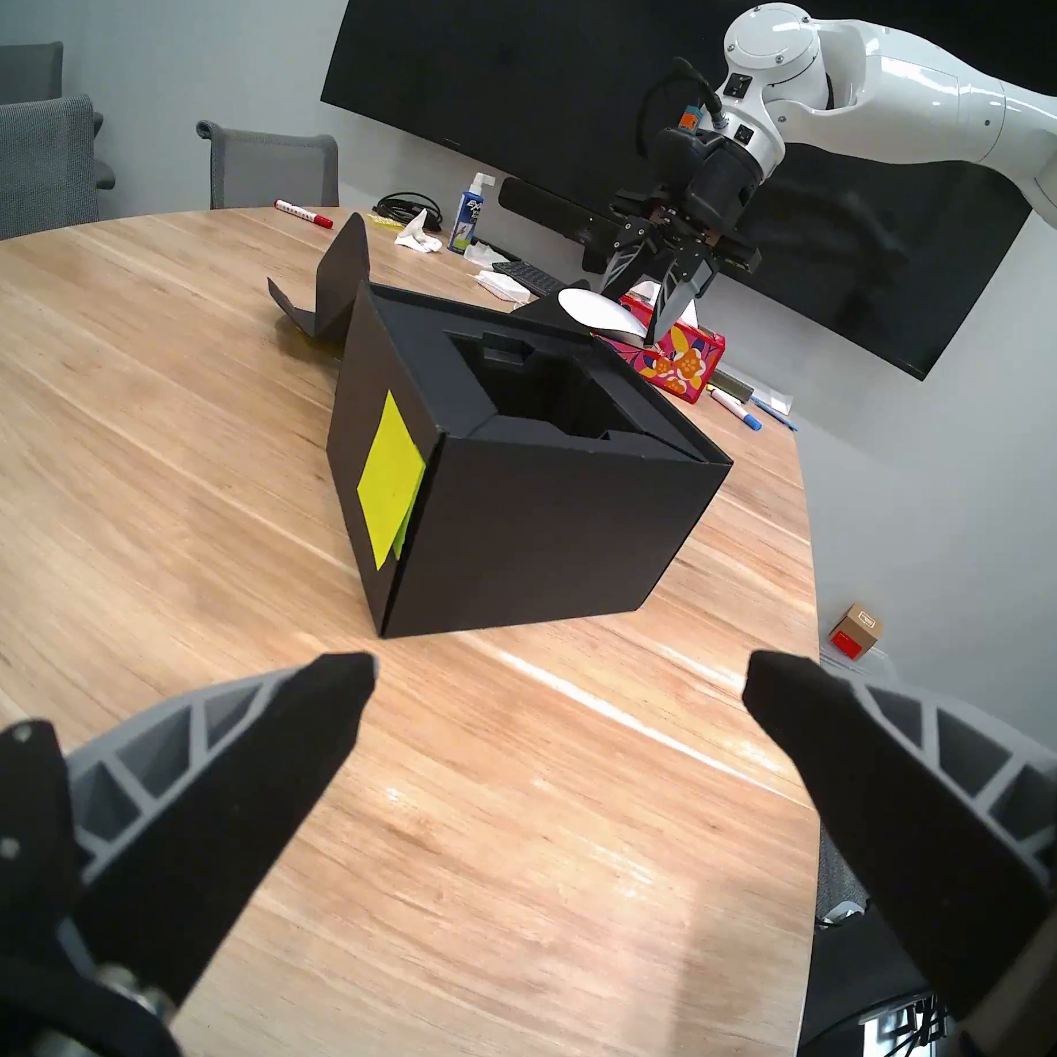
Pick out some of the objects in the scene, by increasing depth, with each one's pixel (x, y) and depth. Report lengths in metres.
1. black box: [489, 468], 0.295 m
2. gray mesh chair: [248, 168], 0.997 m
3. red patterned box: [682, 362], 1.006 m
4. crumpled white tissue: [502, 286], 1.130 m
5. blue spray bottle: [468, 212], 1.248 m
6. black keyboard: [540, 283], 1.286 m
7. small cardboard box: [859, 630], 1.520 m

